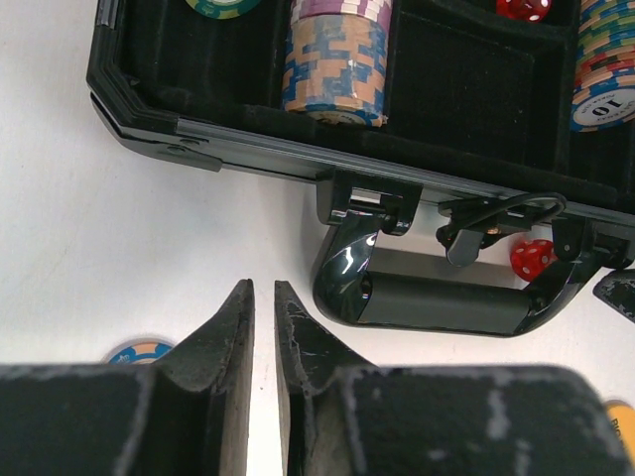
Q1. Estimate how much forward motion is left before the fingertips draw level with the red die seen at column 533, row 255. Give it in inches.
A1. ~2 in

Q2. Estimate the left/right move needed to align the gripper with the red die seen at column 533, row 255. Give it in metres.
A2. 0.14 m right

